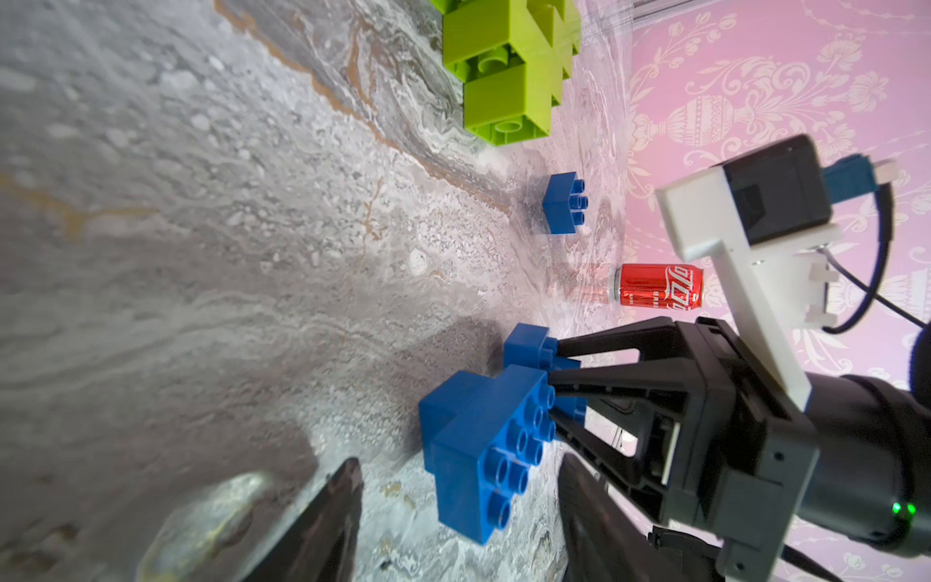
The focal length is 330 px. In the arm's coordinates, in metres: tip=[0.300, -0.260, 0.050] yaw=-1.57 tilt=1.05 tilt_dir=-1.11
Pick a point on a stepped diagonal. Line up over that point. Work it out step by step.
Stepped diagonal: pixel (509, 65)
Where the gripper would land: (371, 433)
Offset right in the picture ~ 0.059 m
Offset up in the picture ~ 0.136 m
Picture right, in the arm's axes = (cos(yaw), sin(yaw)) = (cos(-1.57), sin(-1.57)) = (0.001, -1.000)
Picture up, in the arm's axes = (-sin(yaw), cos(yaw)) = (1.000, 0.001)
Move = offset right * picture right + offset up * picture up = 0.059 * (0.001, -1.000) + 0.136 * (1.000, 0.001) = (0.136, -0.059) m
New position = tip + move = (0.300, -0.260) + (0.136, -0.059) = (0.436, -0.319) m
Length of the move = sqrt(0.136**2 + (-0.059)**2) = 0.148 m
Lined up before moving (within 0.02 m)? 0.148 >= 0.02, so no
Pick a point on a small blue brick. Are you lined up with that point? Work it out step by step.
Small blue brick: pixel (529, 346)
Where the gripper would land: (371, 433)
Offset right in the picture ~ 0.089 m
Offset up in the picture ~ 0.014 m
Picture right, in the arm's axes = (cos(yaw), sin(yaw)) = (cos(-1.57), sin(-1.57)) = (0.001, -1.000)
Picture up, in the arm's axes = (-sin(yaw), cos(yaw)) = (1.000, 0.001)
Move = offset right * picture right + offset up * picture up = 0.089 * (0.001, -1.000) + 0.014 * (1.000, 0.001) = (0.014, -0.089) m
New position = tip + move = (0.300, -0.260) + (0.014, -0.089) = (0.314, -0.349) m
Length of the move = sqrt(0.014**2 + (-0.089)**2) = 0.090 m
Lined up (within 0.02 m)? 0.090 >= 0.02, so no
